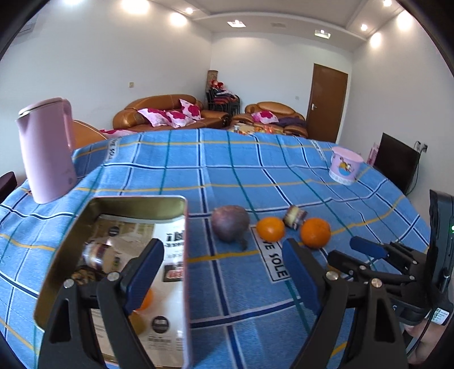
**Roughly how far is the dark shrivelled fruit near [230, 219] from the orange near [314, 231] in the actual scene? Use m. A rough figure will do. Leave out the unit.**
0.12

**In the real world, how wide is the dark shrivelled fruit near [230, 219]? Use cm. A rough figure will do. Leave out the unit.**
4

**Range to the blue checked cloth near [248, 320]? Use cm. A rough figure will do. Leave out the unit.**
13

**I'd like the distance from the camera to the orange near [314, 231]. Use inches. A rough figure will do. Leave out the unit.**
8

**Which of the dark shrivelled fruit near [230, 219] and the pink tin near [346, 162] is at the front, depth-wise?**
dark shrivelled fruit

